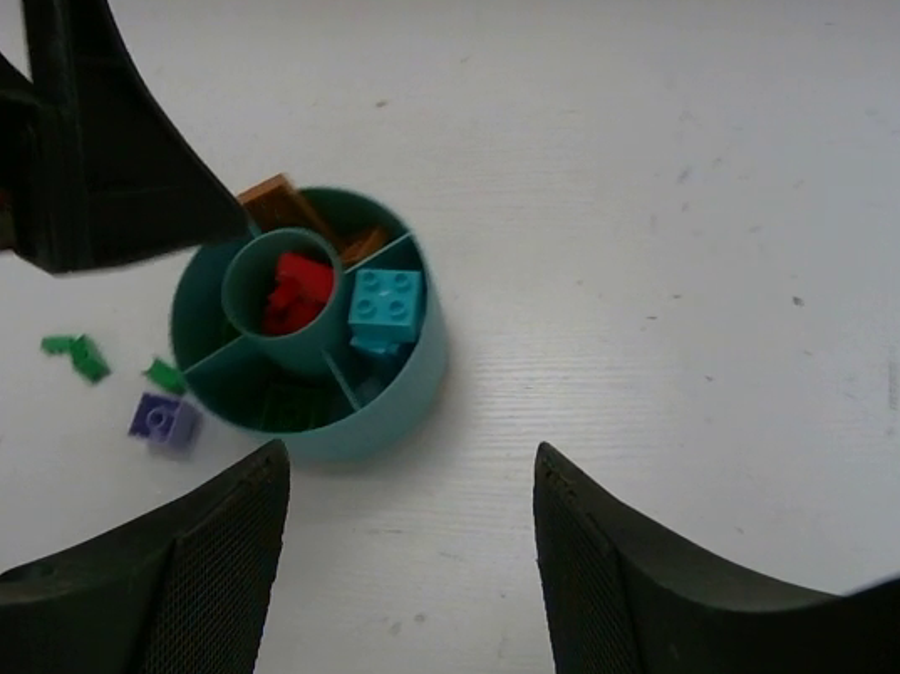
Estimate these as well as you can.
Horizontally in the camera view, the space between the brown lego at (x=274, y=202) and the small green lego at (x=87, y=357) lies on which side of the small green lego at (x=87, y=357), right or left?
right
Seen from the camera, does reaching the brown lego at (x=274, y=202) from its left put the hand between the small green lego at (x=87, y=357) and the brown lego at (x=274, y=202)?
yes
